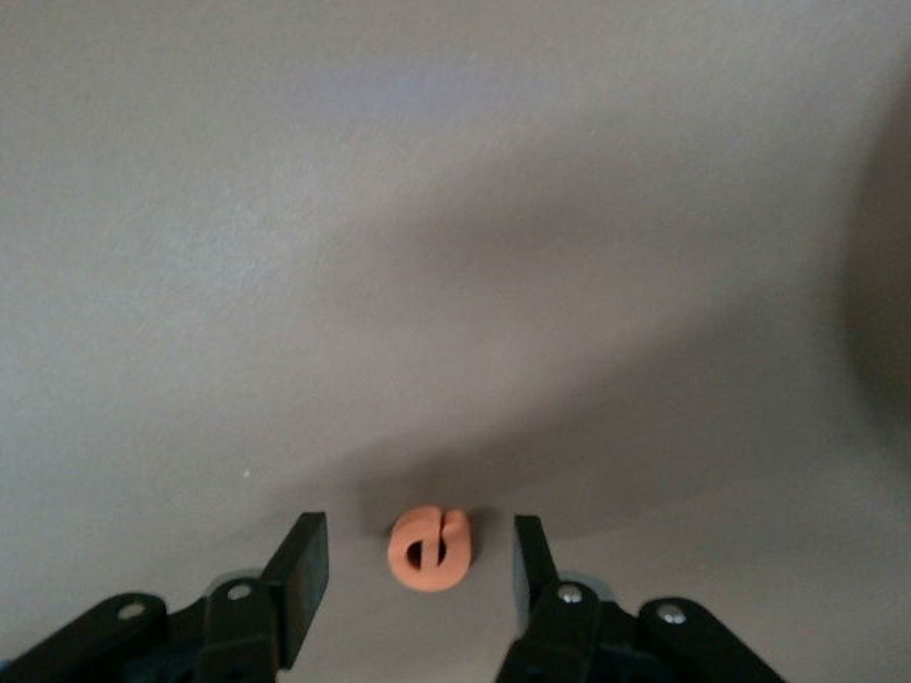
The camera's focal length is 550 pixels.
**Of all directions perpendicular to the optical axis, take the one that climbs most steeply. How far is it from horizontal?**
12°.

